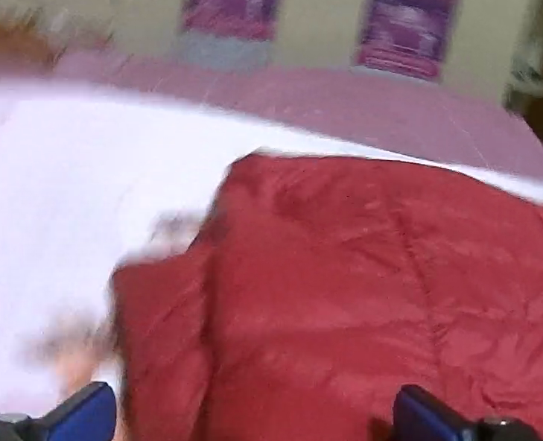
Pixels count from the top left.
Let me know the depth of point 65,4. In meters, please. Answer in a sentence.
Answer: I'd estimate 2.28 meters.
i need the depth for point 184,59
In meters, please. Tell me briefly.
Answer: About 2.42 meters.
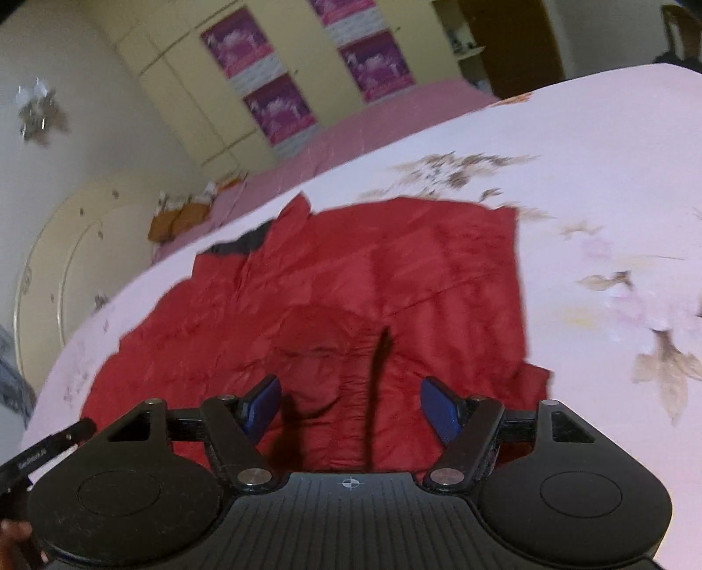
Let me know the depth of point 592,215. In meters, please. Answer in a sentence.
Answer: I'd estimate 0.20 meters.
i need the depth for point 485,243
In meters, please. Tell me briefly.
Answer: About 0.21 meters.
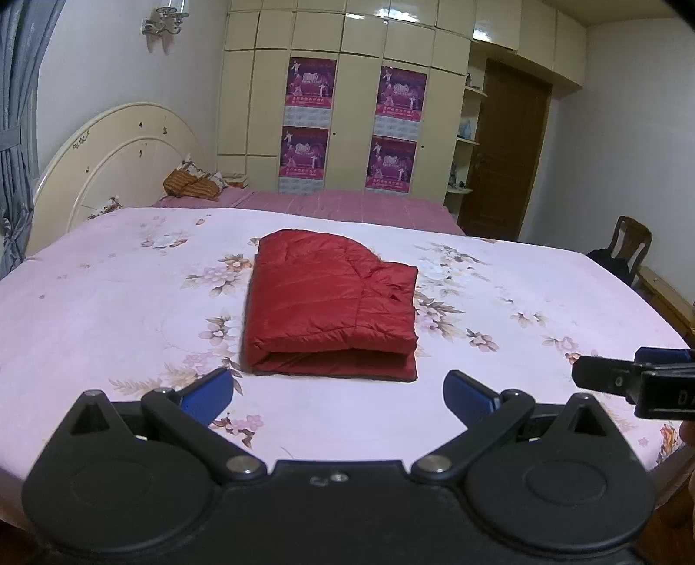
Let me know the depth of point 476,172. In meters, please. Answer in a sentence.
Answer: I'd estimate 3.11 meters.
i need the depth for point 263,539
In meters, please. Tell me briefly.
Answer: About 0.04 meters.
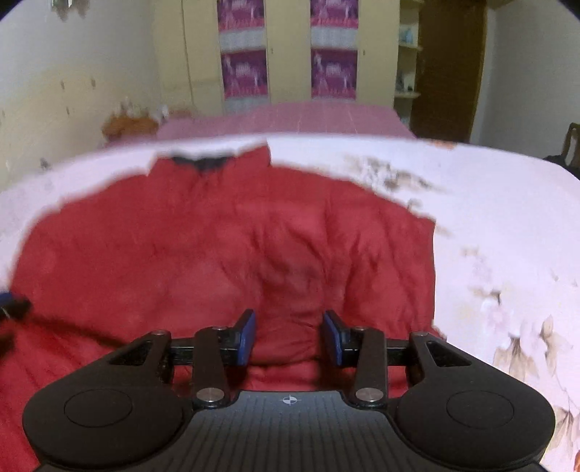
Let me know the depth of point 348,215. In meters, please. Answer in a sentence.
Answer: I'd estimate 0.26 meters.
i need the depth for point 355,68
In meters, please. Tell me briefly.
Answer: About 1.88 meters.
